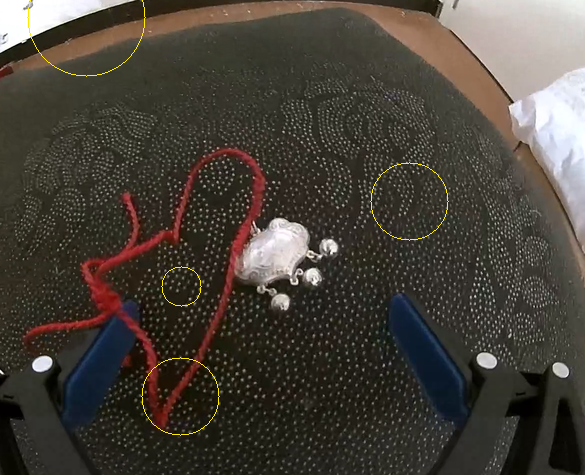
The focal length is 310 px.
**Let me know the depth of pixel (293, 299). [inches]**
Roughly 4.6 inches.

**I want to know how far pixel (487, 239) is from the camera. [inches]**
About 5.2 inches.

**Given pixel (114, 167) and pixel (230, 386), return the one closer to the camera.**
I'd say pixel (230, 386).

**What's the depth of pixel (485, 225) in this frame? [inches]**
Somewhere near 5.3 inches.

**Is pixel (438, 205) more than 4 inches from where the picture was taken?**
yes

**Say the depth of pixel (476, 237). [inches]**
Maybe 5.2 inches.

